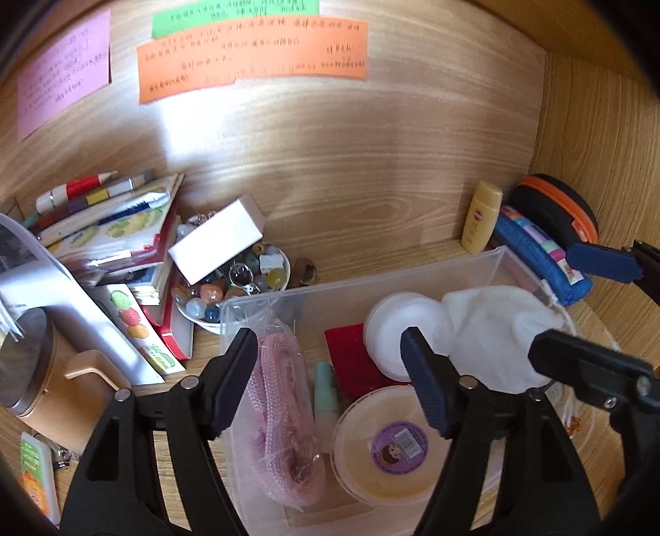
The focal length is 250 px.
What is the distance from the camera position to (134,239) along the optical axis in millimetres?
115

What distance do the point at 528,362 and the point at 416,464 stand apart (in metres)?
0.093

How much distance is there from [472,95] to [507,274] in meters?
0.216

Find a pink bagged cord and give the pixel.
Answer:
[281, 412]

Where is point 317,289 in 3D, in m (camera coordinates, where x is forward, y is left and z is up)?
(0.173, 0.009, -0.016)

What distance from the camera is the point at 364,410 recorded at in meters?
0.110

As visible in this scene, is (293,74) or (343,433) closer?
(343,433)

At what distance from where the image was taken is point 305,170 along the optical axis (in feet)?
0.771

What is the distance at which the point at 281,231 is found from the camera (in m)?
0.265

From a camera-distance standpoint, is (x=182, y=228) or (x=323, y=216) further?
(x=323, y=216)

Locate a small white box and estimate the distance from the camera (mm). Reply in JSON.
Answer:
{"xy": [214, 243], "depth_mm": 172}

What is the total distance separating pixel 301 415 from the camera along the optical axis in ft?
0.367

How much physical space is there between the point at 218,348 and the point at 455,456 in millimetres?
221

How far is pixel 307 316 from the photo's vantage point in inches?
7.39

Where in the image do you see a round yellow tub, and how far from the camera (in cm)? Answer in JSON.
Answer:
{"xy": [391, 448], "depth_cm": 9.7}

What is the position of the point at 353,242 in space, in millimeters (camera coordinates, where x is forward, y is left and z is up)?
(302, -28, 29)

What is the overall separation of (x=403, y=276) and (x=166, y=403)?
169 millimetres

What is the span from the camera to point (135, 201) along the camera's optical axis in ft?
0.440

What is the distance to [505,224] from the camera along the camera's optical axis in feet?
0.929

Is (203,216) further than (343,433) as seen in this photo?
Yes
